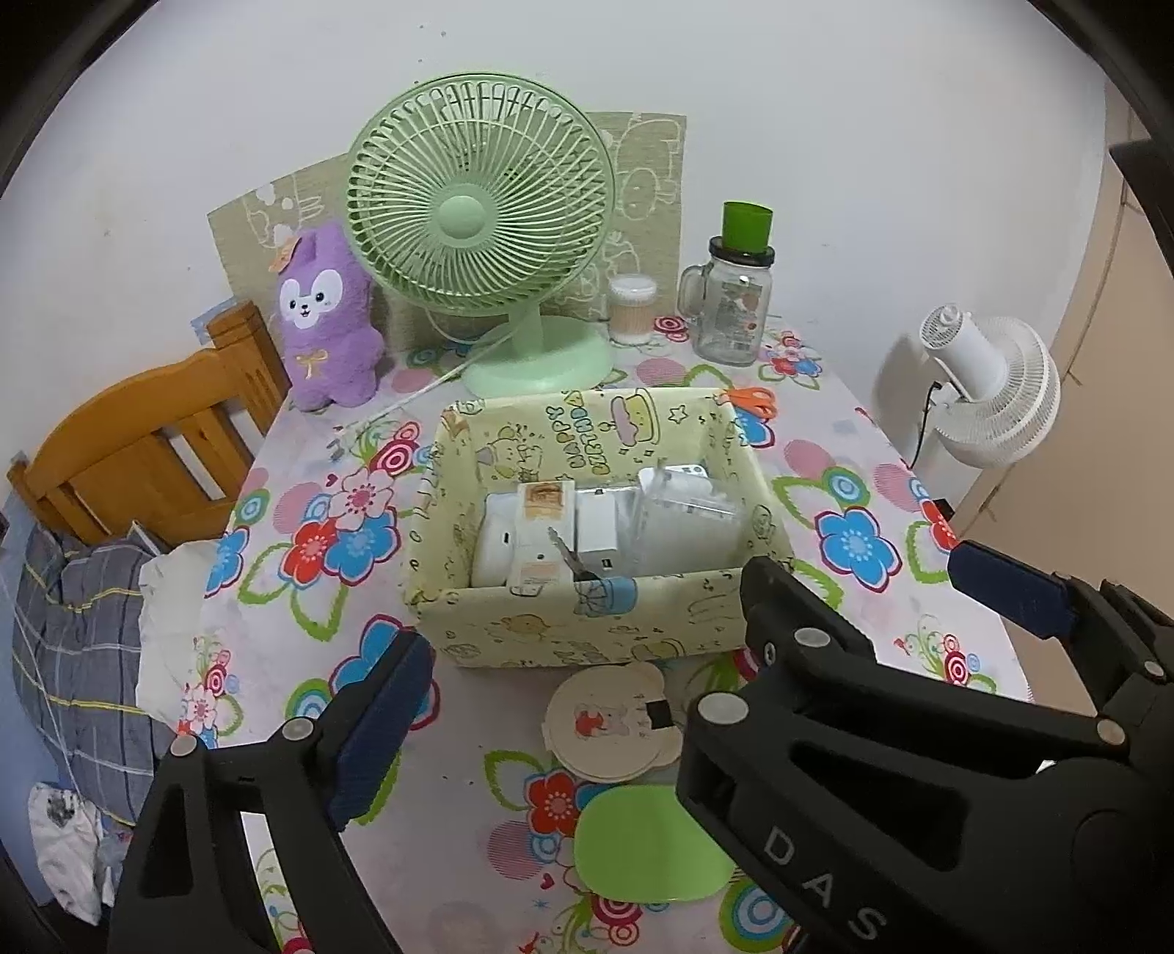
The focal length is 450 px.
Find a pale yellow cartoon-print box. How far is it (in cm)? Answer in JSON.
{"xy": [593, 439], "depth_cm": 32.2}
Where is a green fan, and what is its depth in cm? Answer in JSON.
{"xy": [478, 183], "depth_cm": 24.0}
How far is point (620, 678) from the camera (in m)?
0.26
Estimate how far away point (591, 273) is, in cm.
52.3
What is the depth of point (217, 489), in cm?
61.4
